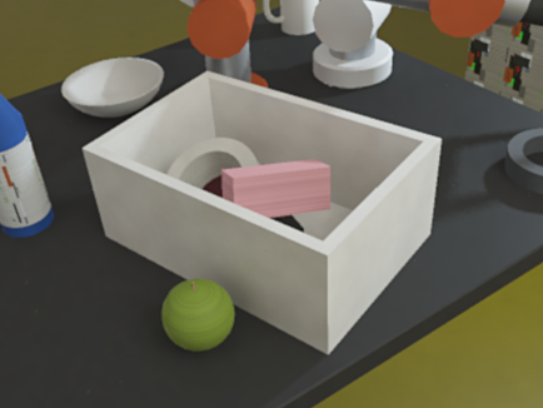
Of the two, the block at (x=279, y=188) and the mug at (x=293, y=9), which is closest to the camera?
The block

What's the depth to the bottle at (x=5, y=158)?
69.2 cm

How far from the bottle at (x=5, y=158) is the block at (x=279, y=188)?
29.9 cm

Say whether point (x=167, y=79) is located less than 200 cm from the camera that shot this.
Yes

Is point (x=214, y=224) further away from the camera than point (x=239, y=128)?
No

